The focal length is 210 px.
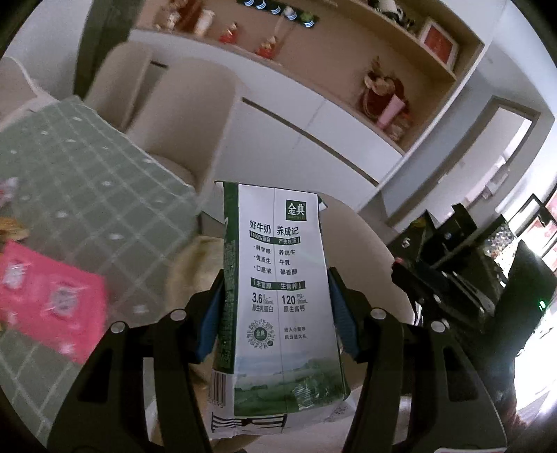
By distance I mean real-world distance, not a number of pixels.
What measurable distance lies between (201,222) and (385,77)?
109.6cm

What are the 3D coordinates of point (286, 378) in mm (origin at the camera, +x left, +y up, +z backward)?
(-4, -66, -73)

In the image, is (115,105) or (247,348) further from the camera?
(115,105)

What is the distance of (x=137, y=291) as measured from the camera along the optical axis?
0.208 meters

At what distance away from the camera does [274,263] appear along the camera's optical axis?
0.348ft

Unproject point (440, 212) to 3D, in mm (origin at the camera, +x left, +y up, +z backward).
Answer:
(-2110, 141, -2152)

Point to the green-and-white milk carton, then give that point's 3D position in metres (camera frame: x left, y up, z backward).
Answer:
(282, 296), at (-0.003, -0.035, -0.098)

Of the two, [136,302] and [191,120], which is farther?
[191,120]

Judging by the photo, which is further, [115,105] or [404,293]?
[115,105]

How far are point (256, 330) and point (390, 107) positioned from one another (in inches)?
42.34

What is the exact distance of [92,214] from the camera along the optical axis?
0.742 ft

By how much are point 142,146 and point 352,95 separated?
1.048 m

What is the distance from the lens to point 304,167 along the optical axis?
95.9 cm

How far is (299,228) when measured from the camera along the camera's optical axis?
12.3cm

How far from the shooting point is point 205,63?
0.644m

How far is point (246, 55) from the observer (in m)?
0.708

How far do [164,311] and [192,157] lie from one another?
2.380 feet

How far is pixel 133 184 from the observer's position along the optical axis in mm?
296
